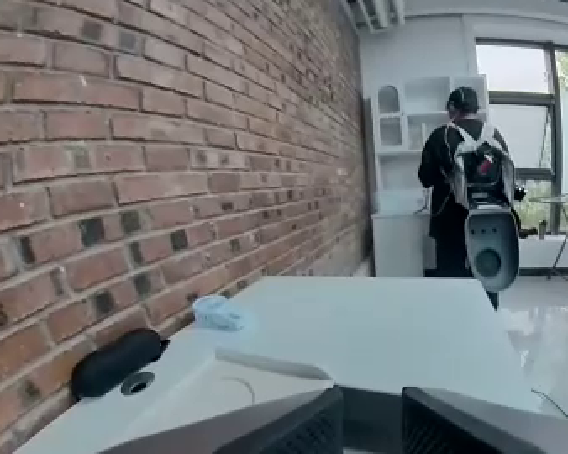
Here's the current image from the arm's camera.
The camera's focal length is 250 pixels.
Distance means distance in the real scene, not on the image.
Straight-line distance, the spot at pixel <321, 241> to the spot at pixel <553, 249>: 8.1 feet.
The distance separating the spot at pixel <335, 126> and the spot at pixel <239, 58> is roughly 3.1 feet.
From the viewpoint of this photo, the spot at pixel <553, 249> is 5.2 feet away.
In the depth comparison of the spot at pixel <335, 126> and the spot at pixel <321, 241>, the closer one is the spot at pixel <321, 241>.
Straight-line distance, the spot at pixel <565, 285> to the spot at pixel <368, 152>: 7.8 feet.
